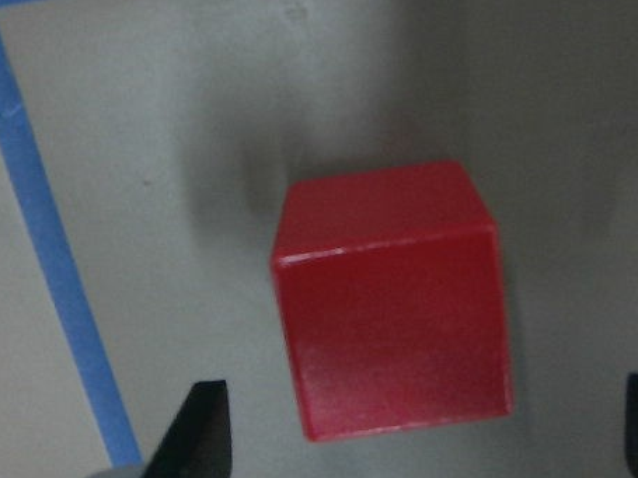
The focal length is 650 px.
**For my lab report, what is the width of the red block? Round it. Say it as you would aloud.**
five centimetres

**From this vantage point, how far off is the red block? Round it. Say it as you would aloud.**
fourteen centimetres

